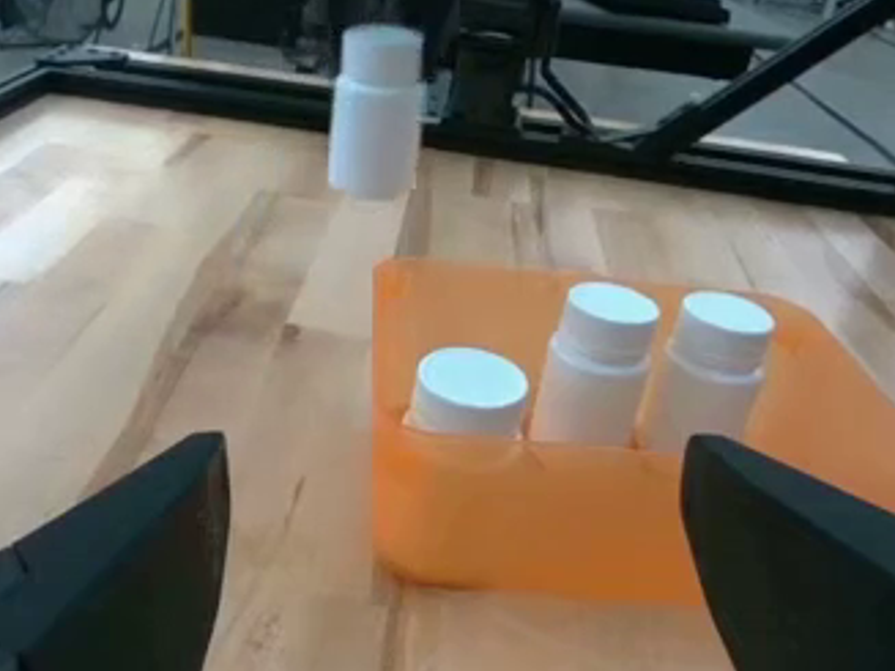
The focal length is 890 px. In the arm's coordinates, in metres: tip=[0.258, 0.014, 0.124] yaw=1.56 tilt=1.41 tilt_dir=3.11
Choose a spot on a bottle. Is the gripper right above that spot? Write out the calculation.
Bottle: pixel (600, 346)
Where the gripper would land: below the image
Error right in the image ≈ 0.084 m
Error up in the image ≈ 0.202 m
Image right, in the arm's axes = (cos(yaw), sin(yaw)) = (cos(1.56), sin(1.56)) = (0.011, 1.000)
Image up, in the arm's axes = (-sin(yaw), cos(yaw)) = (-1.000, 0.011)
Move = error right × image right + error up × image up = 0.084 × (0.011, 1.000) + 0.202 × (-1.000, 0.011) = (-0.201, 0.086) m
Target = tip + move = (0.258, 0.014) + (-0.201, 0.086) = (0.057, 0.100) m
Distance to move = √((-0.201)² + 0.086²) = 0.219 m
Lined up (within 0.02 m)? 0.219 ≥ 0.02, so no
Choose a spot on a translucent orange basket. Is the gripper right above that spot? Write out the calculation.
Translucent orange basket: pixel (502, 516)
Where the gripper would land: below the image
Error right in the image ≈ 0.043 m
Error up in the image ≈ 0.131 m
Image right, in the arm's axes = (cos(yaw), sin(yaw)) = (cos(1.56), sin(1.56)) = (0.011, 1.000)
Image up, in the arm's axes = (-sin(yaw), cos(yaw)) = (-1.000, 0.011)
Move = error right × image right + error up × image up = 0.043 × (0.011, 1.000) + 0.131 × (-1.000, 0.011) = (-0.131, 0.044) m
Target = tip + move = (0.258, 0.014) + (-0.131, 0.044) = (0.127, 0.058) m
Distance to move = √((-0.131)² + 0.044²) = 0.138 m
Lined up (within 0.02 m)? 0.138 ≥ 0.02, so no
